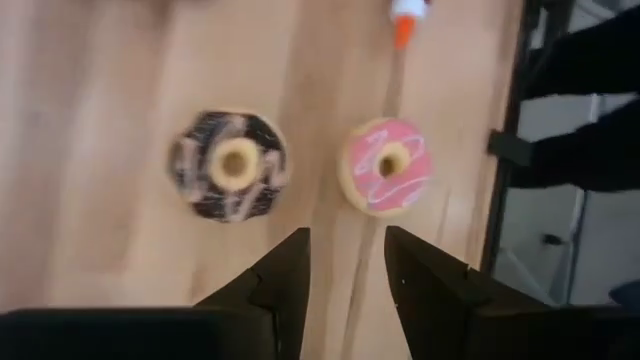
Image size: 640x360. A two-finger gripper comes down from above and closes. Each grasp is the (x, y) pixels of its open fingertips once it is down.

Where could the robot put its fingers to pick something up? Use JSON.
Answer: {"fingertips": [[375, 219], [378, 114]]}

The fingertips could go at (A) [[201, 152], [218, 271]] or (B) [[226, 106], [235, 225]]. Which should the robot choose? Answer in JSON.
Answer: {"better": "B", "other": "finger_hits_object"}

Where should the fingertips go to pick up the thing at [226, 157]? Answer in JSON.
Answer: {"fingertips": [[220, 227], [241, 106]]}

